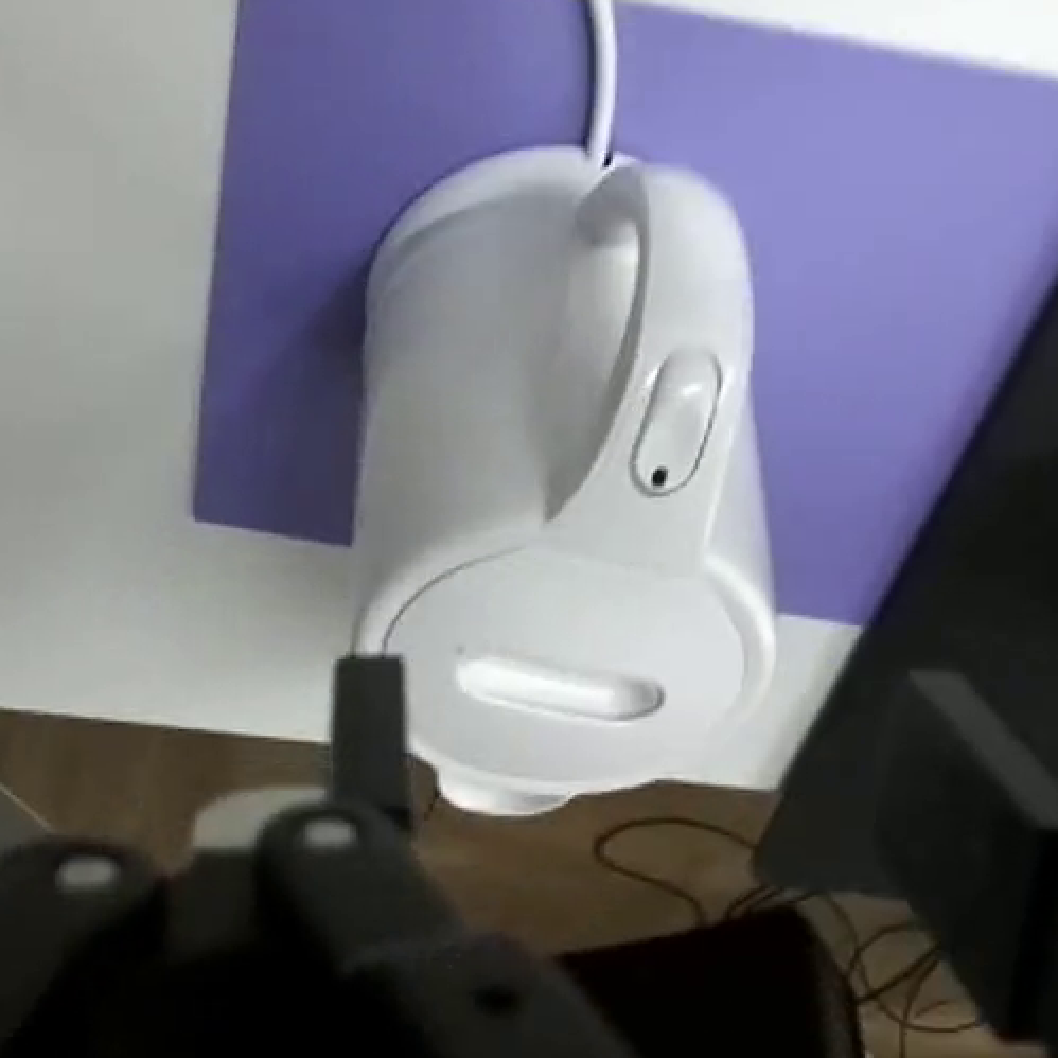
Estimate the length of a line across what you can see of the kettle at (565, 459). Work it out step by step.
Actual size ≈ 21.6 cm
Endpoints: (565, 149), (565, 800)
Size in the image = 800 − 149 = 651 px
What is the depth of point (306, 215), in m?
0.552
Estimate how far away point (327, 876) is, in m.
0.119
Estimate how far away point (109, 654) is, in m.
0.738
